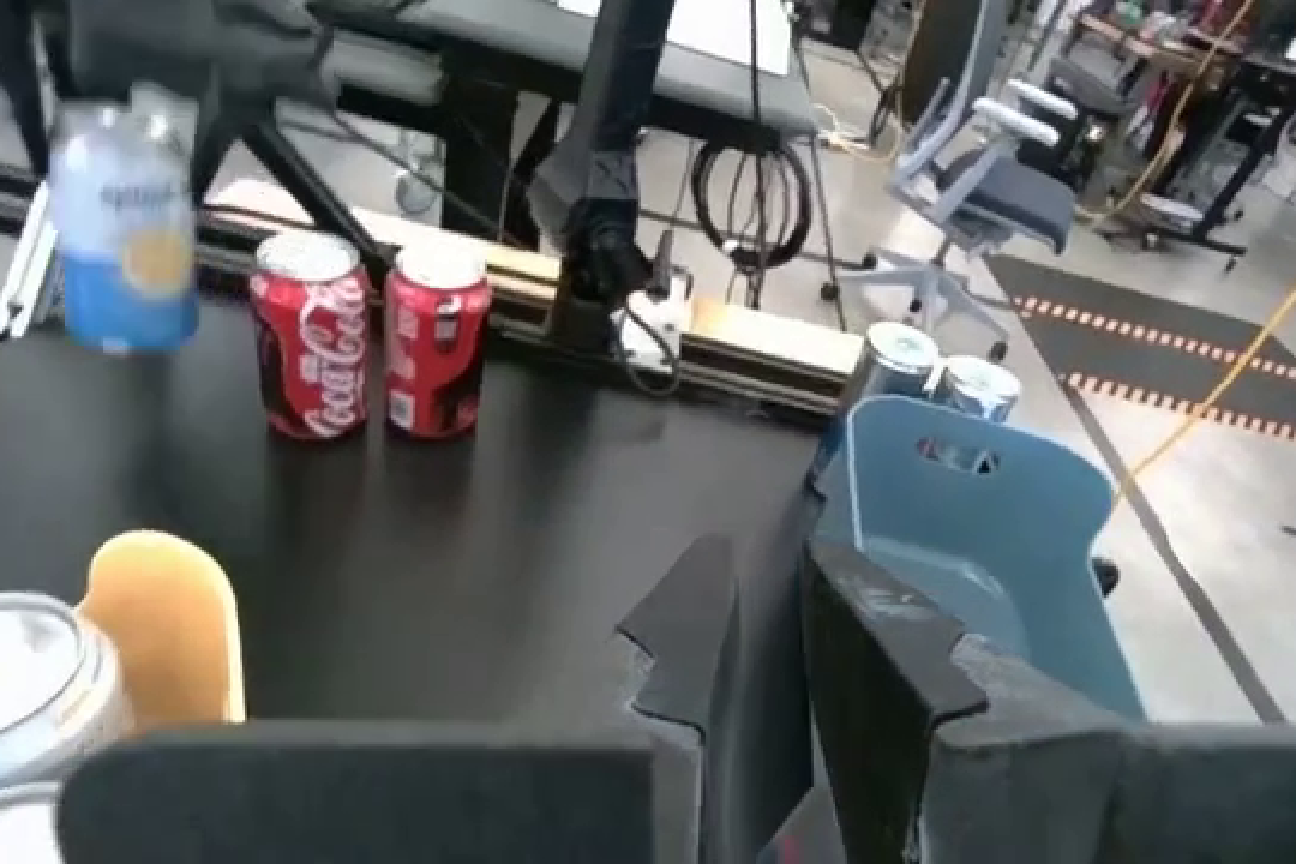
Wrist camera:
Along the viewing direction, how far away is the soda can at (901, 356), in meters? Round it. Roughly 0.53 meters.
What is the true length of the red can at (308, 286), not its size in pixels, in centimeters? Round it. Roughly 13 centimeters.
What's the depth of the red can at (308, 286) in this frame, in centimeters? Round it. Roughly 44 centimeters.
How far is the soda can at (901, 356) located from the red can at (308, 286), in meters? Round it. Roughly 0.37 meters.
